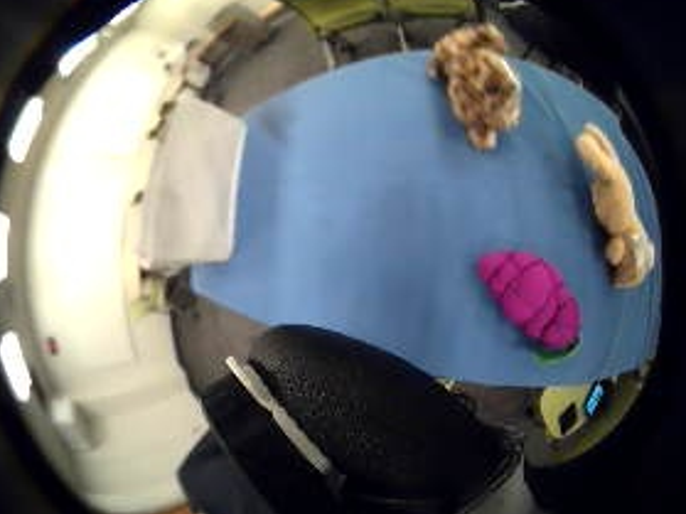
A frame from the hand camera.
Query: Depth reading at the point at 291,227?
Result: Its depth is about 28.6 centimetres.
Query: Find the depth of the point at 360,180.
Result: Looks like 23.9 centimetres.
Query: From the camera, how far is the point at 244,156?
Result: Looks like 34.4 centimetres.
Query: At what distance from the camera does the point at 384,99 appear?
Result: I'd say 22.2 centimetres.
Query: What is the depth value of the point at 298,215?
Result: The depth is 28.0 centimetres.
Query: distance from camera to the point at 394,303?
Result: Close to 22.4 centimetres.
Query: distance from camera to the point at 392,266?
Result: The camera is 22.5 centimetres from the point at 392,266.
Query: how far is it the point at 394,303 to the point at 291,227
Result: 18.4 centimetres
